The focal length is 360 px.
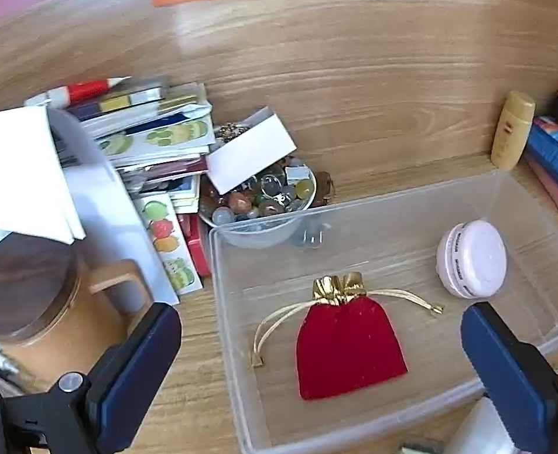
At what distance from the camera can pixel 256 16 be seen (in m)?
0.267

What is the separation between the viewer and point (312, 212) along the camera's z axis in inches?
10.27

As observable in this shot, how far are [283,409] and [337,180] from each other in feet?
0.834

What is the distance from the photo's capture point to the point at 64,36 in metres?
0.235

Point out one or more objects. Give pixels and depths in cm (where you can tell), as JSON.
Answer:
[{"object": "lidded brown mug", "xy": [34, 296], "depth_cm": 17.0}, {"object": "clear plastic bin", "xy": [430, 355]}, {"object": "round pink case", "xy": [473, 258], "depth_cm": 24.2}, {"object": "yellow tube", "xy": [512, 129], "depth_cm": 35.2}, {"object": "red velvet pouch", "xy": [349, 348], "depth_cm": 23.9}]

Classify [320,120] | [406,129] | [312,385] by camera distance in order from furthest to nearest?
1. [406,129]
2. [320,120]
3. [312,385]

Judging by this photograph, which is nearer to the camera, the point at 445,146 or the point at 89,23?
the point at 89,23

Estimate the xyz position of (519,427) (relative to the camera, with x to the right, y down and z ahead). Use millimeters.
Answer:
(56, 50, 63)

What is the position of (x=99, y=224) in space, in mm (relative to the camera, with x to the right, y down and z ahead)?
(-123, -1, 223)

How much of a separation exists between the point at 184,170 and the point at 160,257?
7.4 cm

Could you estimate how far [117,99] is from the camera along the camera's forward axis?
0.242 metres

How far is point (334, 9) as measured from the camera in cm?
27.3

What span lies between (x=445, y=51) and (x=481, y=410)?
0.336 metres

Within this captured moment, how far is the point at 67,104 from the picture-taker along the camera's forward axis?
0.773ft

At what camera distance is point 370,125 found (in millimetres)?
363

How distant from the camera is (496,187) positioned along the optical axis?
28.2 centimetres

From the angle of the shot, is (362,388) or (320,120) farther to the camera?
(320,120)

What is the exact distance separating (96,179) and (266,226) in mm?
128
